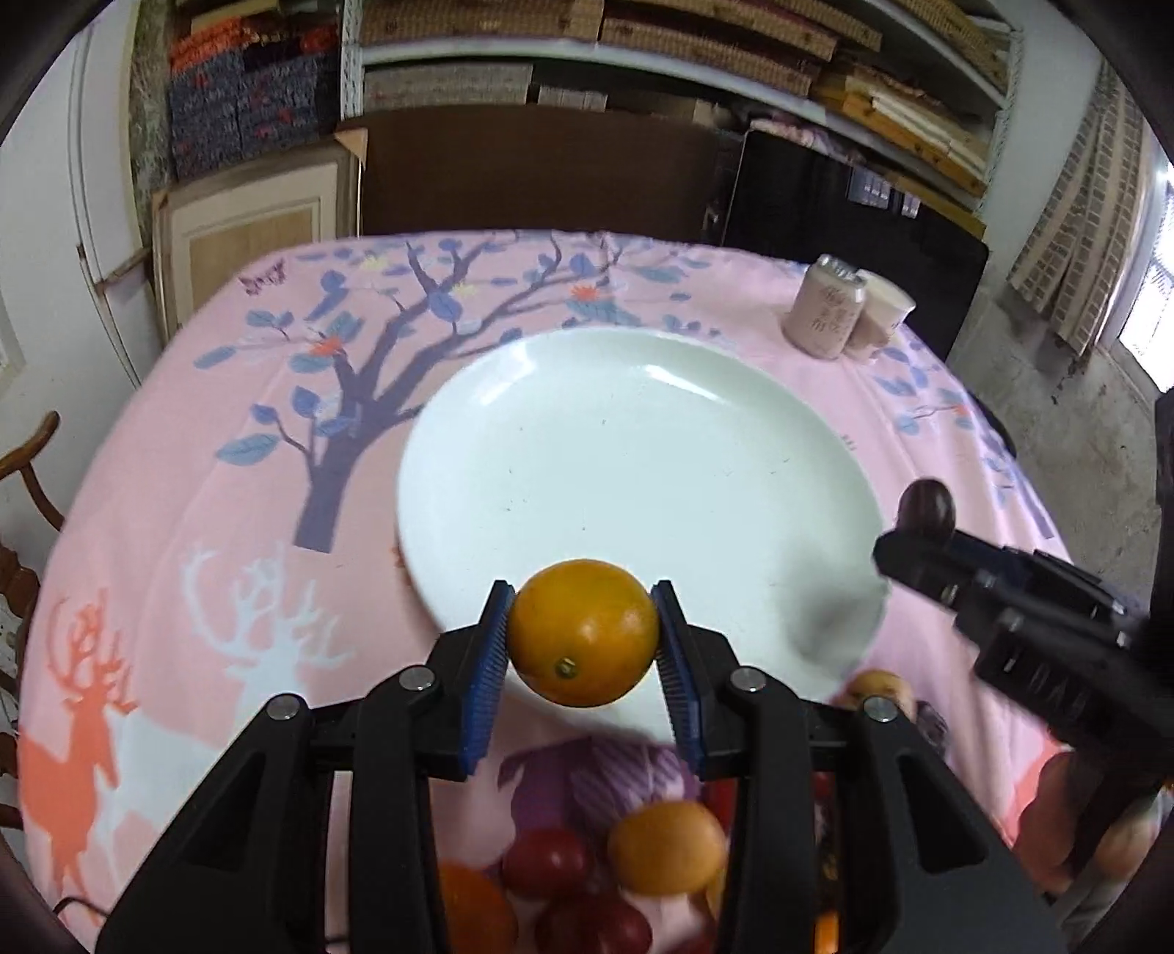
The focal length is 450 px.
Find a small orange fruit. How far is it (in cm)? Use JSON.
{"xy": [585, 630], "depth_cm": 9.1}
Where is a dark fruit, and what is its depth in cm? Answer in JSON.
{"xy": [548, 862], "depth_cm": 11.1}
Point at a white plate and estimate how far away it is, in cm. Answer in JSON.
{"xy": [646, 452], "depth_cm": 26.0}
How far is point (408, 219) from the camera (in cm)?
85.3
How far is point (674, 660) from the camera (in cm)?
8.5
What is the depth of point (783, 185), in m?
0.807
